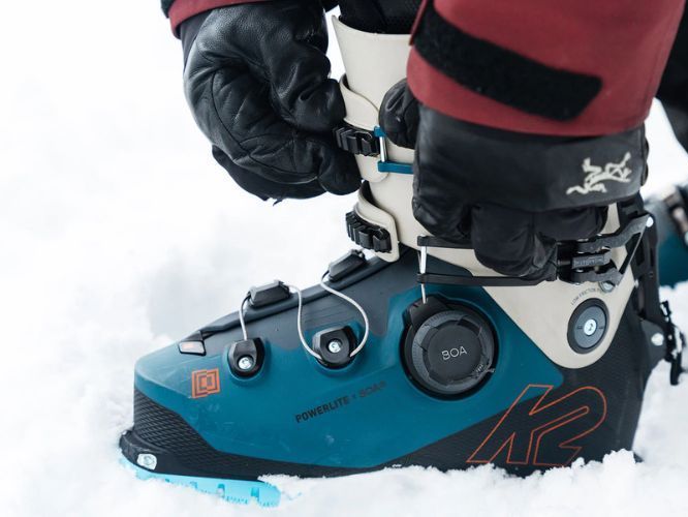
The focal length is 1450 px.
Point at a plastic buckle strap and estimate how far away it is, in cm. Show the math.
Pixel: (567, 261)
Endpoints: (416, 275), (637, 248)
Apparent size = √((637 − 416)² + (275 − 248)²) = 223 px
Real size ≈ 13.8 cm
Depth = focal length × real size ÷ apparent size = 1450 × 13.8 ÷ 223 = 89.7 cm
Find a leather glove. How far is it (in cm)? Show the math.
Pixel: (510, 183)
Endpoints: (380, 125), (636, 193)
Apparent size = √((636 − 380)² + (193 − 125)²) = 265 px
Real size ≈ 14.6 cm
Depth = focal length × real size ÷ apparent size = 1450 × 14.6 ÷ 265 = 79.9 cm
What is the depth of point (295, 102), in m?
0.88
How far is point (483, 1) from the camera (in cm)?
75.1
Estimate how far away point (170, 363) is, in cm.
91.4
